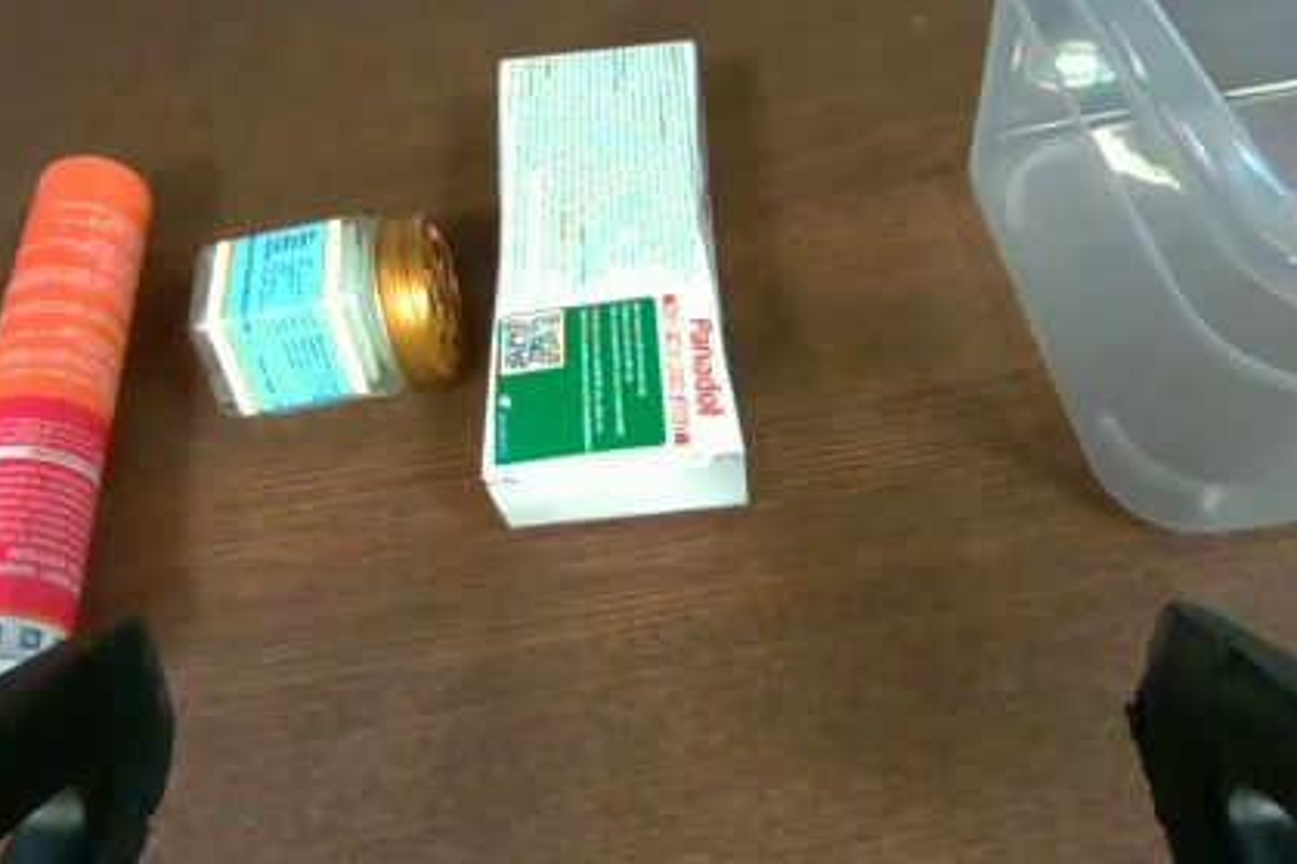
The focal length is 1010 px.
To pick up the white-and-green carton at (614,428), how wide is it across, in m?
~0.048 m
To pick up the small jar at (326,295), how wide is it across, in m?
~0.039 m
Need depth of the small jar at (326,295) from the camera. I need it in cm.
~21.2 cm
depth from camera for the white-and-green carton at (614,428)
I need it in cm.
~19.8 cm
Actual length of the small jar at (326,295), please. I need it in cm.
~5.6 cm
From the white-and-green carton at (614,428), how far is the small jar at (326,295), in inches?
~2.7 in
